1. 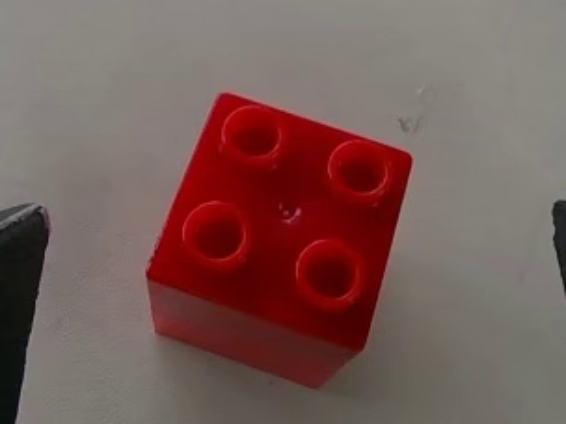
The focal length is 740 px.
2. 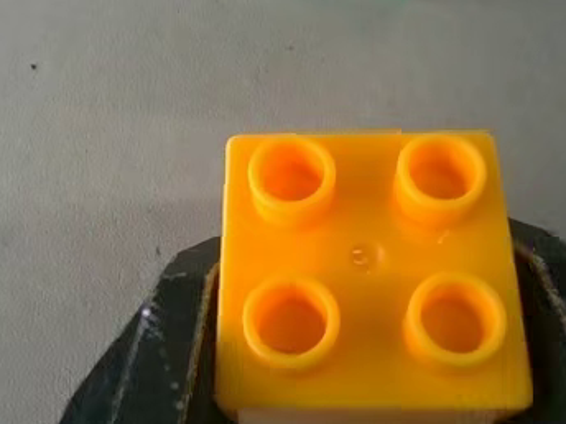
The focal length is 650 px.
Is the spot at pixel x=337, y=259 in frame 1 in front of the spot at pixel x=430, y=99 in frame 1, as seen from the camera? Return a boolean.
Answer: true
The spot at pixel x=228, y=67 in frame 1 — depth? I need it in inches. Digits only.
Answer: 5.7
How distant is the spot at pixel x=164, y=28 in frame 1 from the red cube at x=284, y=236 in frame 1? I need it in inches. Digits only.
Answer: 2.6
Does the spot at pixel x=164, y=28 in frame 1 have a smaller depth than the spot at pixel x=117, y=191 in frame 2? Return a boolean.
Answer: false
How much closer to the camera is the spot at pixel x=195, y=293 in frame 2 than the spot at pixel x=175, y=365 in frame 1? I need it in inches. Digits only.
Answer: 1.8
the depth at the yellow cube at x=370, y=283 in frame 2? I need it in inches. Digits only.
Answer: 2.9
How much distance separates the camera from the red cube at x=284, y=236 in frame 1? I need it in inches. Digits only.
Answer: 4.0
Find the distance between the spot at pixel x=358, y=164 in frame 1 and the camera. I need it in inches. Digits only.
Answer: 4.2
